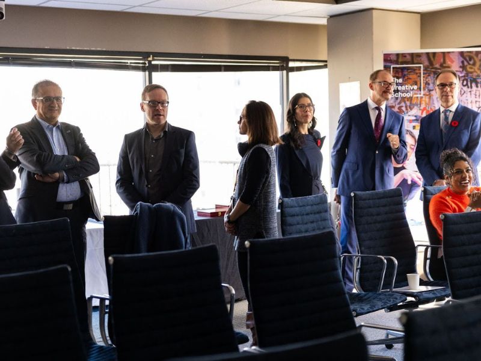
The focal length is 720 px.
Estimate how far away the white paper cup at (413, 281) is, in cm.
442.6
